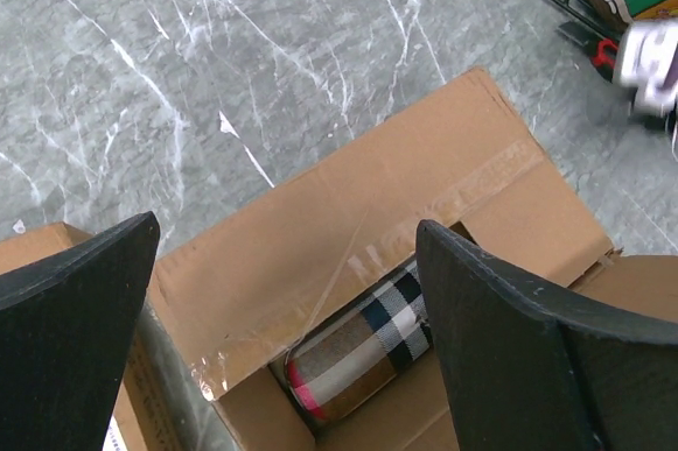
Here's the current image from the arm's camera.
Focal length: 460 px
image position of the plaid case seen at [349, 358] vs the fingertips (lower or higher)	lower
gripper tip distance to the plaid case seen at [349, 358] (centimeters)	20.5
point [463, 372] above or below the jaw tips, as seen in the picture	below
